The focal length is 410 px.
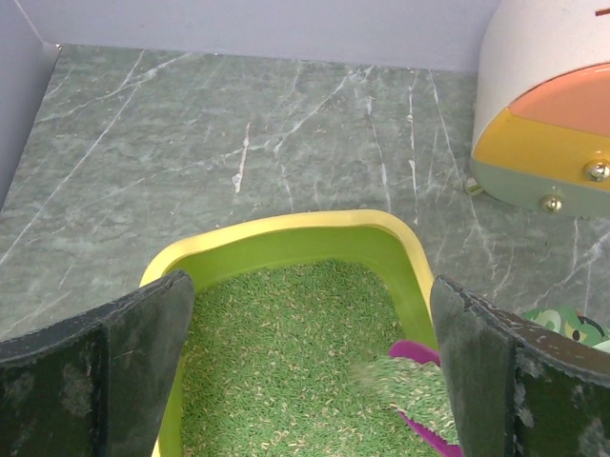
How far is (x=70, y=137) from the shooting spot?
55.1 cm

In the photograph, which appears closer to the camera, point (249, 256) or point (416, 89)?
point (249, 256)

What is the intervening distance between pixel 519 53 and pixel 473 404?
1.242 feet

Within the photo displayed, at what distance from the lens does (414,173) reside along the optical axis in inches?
21.07

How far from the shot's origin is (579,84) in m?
0.312

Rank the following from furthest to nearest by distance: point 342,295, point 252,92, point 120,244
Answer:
point 252,92 > point 120,244 > point 342,295

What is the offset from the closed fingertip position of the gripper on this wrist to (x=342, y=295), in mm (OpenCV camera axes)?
(40, 56, 307)

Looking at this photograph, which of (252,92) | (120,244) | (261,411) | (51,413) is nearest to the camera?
(51,413)

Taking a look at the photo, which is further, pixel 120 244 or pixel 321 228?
pixel 120 244

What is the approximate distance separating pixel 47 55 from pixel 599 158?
71.6 cm

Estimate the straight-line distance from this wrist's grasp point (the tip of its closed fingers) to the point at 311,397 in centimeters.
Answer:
30.1

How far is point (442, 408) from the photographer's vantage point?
0.897ft

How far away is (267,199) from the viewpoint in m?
0.519

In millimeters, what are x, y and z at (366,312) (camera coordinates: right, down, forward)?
(69, 93, 451)

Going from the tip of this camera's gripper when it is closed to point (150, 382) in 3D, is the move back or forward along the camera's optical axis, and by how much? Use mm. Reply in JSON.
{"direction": "back", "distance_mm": 34}

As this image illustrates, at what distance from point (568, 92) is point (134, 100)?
519mm

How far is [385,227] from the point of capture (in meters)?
0.337

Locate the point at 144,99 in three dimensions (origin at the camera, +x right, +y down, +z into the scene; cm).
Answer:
(-21.9, -17.7, 57.6)

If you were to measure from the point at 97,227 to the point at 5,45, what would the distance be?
0.272 metres

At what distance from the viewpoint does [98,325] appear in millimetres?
94

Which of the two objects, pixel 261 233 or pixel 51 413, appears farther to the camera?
pixel 261 233

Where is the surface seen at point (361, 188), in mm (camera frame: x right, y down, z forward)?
(74, -51, 526)

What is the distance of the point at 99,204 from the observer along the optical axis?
515mm

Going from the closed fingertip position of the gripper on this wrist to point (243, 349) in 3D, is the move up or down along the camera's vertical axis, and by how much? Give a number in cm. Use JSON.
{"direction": "down", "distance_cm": 10.8}

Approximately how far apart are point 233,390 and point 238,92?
1.281 feet

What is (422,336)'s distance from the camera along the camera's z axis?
0.418 meters
